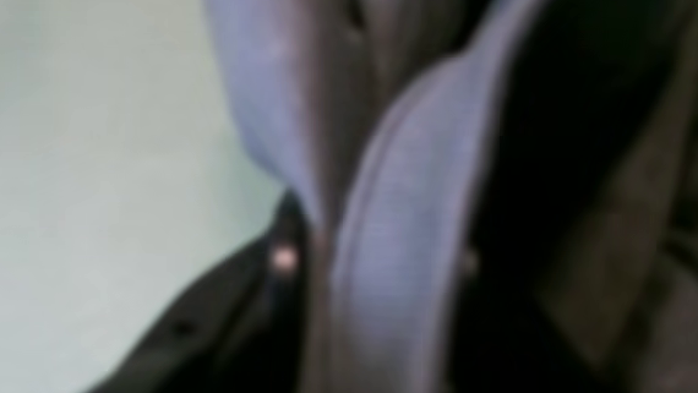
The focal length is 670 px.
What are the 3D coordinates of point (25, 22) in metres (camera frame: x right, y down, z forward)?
(-0.096, -0.051, 0.205)

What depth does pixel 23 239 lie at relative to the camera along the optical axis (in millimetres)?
203

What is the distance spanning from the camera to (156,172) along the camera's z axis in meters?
0.188

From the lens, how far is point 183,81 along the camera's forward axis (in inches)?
7.39

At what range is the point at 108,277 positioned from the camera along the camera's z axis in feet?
0.627

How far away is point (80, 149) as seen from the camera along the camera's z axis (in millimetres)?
198

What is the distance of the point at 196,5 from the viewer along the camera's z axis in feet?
0.617

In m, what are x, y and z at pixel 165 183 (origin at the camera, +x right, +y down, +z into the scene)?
(-0.051, -0.003, 0.187)

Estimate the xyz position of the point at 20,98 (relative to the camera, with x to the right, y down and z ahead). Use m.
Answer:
(-0.099, -0.029, 0.205)

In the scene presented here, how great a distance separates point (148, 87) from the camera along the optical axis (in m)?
0.191

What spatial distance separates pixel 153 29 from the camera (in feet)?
0.629

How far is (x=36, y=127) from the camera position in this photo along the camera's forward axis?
0.203m
